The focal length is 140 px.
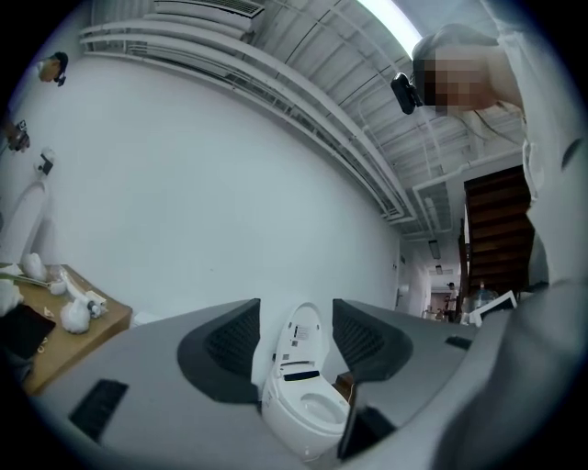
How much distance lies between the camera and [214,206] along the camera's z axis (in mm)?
801

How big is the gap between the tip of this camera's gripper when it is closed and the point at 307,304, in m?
0.986

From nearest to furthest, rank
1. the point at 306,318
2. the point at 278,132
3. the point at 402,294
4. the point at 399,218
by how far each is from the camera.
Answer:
the point at 306,318 < the point at 278,132 < the point at 399,218 < the point at 402,294

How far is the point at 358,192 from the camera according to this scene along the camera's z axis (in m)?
1.805

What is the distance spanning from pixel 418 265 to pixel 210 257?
483.2cm

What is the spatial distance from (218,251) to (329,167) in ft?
4.801

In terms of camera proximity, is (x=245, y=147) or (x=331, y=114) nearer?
(x=245, y=147)

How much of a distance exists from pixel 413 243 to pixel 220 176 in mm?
4432

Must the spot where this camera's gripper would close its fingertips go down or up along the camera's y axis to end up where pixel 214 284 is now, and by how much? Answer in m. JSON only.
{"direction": "down", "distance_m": 0.242}

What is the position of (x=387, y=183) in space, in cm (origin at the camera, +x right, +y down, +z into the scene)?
(121.2, -66.9, 156.2)

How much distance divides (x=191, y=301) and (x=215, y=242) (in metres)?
0.373

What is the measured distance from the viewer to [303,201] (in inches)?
47.46

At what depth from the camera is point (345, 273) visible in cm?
135.3

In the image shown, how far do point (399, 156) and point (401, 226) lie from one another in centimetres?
165.5

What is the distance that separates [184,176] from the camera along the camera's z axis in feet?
2.334

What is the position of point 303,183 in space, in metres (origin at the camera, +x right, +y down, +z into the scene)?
(0.084, -0.476, 1.246)

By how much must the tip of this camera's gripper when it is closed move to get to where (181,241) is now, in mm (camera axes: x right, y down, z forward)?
(-653, -9, 554)

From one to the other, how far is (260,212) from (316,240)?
542 millimetres

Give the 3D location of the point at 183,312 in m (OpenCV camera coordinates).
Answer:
(-0.626, 0.443, 0.595)

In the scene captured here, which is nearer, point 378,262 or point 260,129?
point 260,129

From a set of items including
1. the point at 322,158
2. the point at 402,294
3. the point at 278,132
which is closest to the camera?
the point at 278,132

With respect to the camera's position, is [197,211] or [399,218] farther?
[399,218]

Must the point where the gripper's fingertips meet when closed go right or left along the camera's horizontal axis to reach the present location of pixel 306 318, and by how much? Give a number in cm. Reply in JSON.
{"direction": "right", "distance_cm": 7.9}

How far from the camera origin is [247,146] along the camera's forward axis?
3.261 ft

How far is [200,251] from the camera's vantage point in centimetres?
71.5

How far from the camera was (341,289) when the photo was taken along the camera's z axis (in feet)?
4.191

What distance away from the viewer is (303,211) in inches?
46.63
